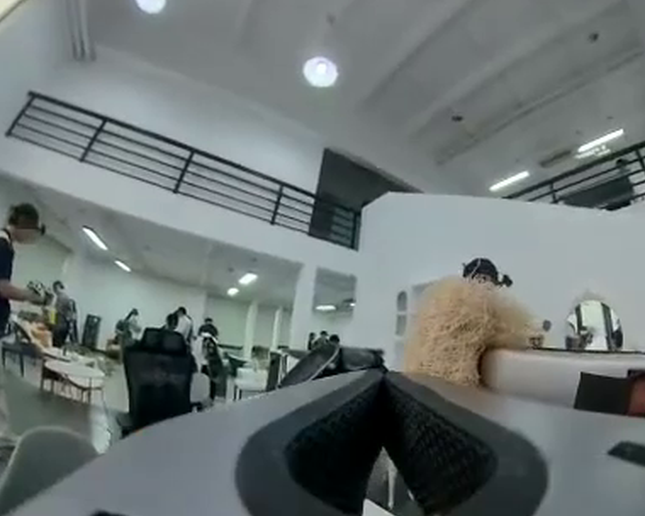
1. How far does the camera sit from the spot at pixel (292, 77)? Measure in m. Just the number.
4.60
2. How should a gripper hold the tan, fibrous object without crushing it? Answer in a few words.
Grip it gently around its sides.
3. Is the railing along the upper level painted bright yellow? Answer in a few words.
No, it's black.
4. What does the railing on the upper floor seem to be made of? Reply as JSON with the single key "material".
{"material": "metal"}
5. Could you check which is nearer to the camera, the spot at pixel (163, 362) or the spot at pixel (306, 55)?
spot at pixel (163, 362)
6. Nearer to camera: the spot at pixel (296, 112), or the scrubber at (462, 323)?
scrubber at (462, 323)
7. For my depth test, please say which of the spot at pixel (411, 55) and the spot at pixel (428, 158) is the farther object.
spot at pixel (428, 158)
